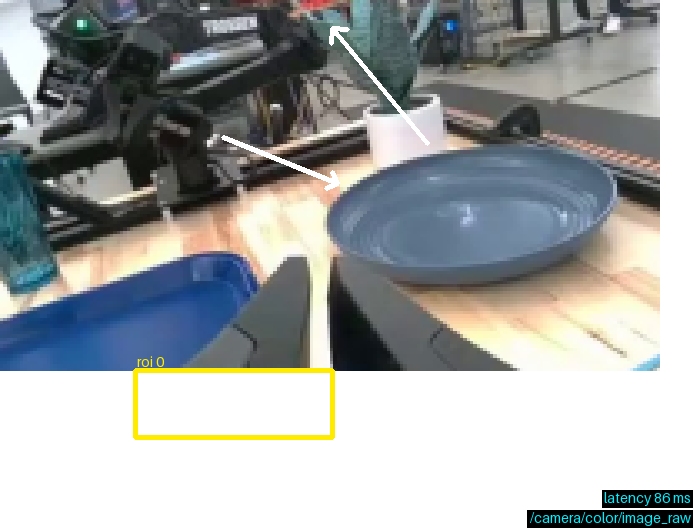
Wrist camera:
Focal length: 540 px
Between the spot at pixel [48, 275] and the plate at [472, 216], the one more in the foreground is the plate at [472, 216].
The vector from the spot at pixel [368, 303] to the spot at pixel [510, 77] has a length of 519.4 centimetres.
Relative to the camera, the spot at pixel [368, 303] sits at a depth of 8.5 centimetres.
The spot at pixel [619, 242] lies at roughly 46.3 centimetres from the camera.
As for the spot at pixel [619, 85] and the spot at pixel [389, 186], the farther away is the spot at pixel [619, 85].
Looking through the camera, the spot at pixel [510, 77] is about 494.5 centimetres away.
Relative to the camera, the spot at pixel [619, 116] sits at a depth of 386.6 centimetres.
